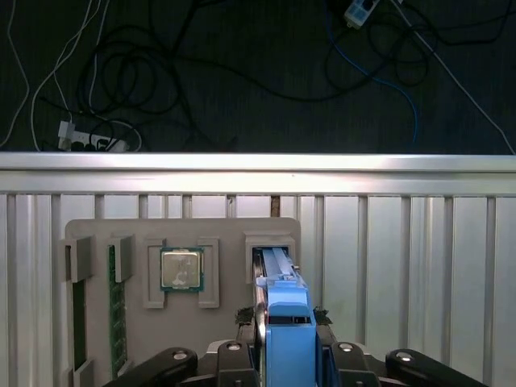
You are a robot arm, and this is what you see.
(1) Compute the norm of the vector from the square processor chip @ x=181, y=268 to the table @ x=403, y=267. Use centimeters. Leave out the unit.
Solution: 20
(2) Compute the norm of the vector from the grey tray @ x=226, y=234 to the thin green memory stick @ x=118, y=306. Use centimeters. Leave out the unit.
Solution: 11
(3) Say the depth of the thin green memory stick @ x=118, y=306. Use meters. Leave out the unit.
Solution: 0.26
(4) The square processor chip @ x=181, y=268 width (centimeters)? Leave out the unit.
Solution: 3
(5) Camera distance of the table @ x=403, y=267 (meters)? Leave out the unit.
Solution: 0.29
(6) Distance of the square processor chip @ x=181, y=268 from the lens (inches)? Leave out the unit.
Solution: 10
